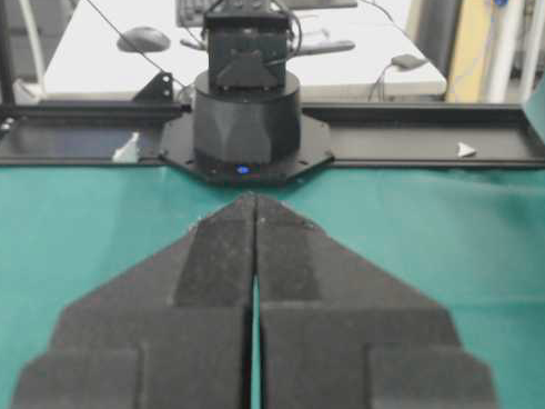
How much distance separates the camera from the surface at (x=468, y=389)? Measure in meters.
0.080m

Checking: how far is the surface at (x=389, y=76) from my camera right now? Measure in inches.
46.4in

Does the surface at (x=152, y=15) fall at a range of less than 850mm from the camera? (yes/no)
no

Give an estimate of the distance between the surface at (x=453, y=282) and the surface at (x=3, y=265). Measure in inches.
15.7in

